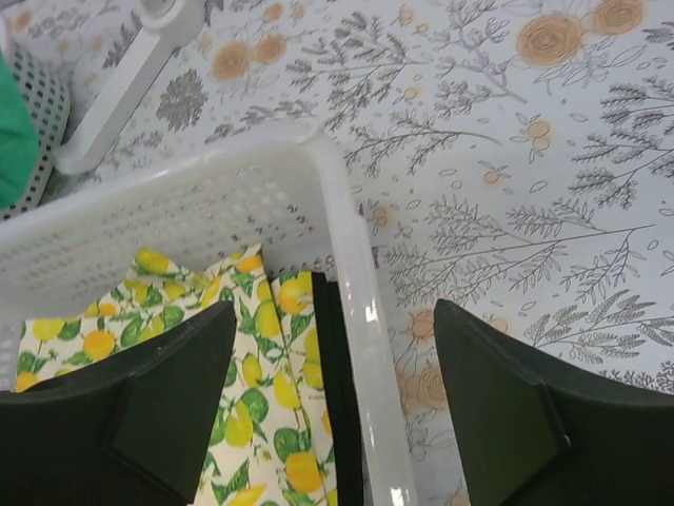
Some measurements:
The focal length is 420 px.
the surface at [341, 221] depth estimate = 0.187 m
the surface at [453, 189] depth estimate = 0.280 m
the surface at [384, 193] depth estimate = 0.297 m
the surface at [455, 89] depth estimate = 0.294 m
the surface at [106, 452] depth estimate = 0.069 m
